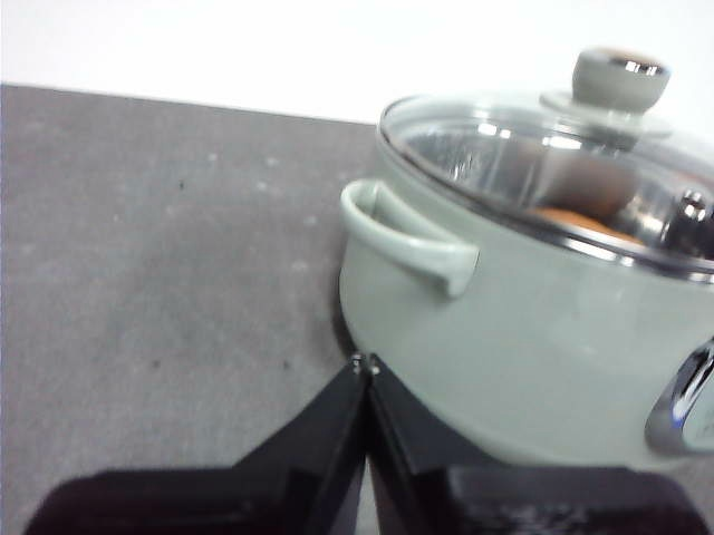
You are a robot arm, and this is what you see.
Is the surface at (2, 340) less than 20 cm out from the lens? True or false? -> false
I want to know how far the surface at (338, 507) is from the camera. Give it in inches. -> I'd estimate 3.5 in.
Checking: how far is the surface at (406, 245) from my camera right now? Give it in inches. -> It's about 8.6 in away.
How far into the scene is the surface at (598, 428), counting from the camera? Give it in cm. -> Its depth is about 23.1 cm.
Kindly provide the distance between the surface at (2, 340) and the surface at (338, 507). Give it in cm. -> roughly 28.4 cm
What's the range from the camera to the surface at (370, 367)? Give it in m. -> It's 0.122 m away.
